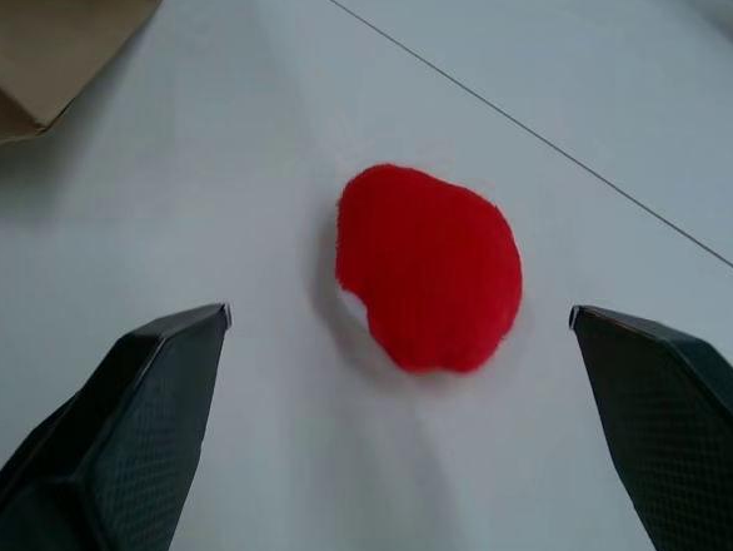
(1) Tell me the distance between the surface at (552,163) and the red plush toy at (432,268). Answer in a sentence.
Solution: My estimate is 14.6 centimetres.
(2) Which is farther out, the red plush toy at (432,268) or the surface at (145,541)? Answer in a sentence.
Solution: I think the red plush toy at (432,268).
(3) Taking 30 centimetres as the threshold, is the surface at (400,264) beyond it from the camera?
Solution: no
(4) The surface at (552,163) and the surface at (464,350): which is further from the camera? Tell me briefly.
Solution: Probably the surface at (552,163).
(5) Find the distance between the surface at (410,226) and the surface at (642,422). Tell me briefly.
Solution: About 9.8 centimetres, straight-line.
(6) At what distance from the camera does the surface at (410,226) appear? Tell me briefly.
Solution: Maybe 16.1 centimetres.
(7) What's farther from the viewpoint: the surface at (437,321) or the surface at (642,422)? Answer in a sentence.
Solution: The surface at (437,321) is deeper.
